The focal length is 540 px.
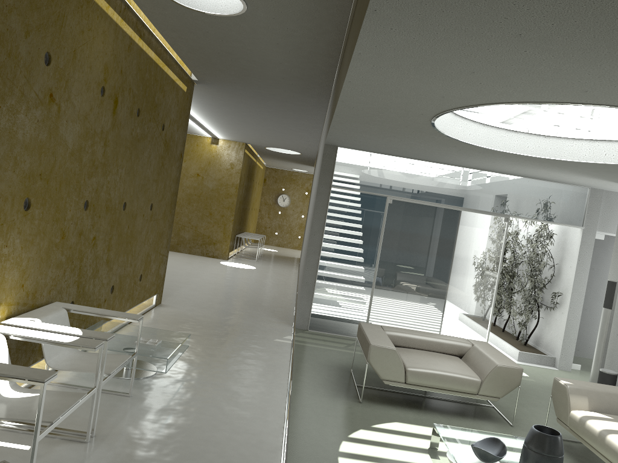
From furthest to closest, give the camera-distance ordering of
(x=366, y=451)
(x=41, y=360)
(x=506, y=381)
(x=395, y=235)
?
(x=395, y=235)
(x=506, y=381)
(x=41, y=360)
(x=366, y=451)

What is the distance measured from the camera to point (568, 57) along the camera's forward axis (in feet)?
9.00

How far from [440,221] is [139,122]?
4328mm

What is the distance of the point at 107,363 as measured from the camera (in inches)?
154

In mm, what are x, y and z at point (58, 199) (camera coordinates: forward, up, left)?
(4122, 249, 1931)

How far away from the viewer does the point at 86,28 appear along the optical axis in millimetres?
4136

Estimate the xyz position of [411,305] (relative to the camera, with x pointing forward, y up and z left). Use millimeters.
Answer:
(7747, -1070, -1489)

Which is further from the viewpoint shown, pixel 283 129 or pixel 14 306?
pixel 283 129

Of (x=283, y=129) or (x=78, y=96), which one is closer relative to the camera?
(x=78, y=96)

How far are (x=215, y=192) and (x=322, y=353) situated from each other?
902cm

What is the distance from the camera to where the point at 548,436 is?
3513 mm

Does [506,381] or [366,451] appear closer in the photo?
[366,451]

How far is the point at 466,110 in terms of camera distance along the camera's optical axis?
5.41 metres

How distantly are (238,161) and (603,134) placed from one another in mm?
10562

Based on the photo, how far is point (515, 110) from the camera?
508cm

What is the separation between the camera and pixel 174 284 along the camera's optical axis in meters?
9.74

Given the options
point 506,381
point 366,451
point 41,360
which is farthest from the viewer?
point 506,381

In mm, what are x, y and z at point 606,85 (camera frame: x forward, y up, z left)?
(3097, 843, -1720)

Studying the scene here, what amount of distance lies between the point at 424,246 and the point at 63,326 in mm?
5279

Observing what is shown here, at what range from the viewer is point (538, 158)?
5961 mm

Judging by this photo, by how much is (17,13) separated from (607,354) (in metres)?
7.11

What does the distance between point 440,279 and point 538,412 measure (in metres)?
2.46

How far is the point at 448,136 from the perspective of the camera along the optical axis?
5461mm
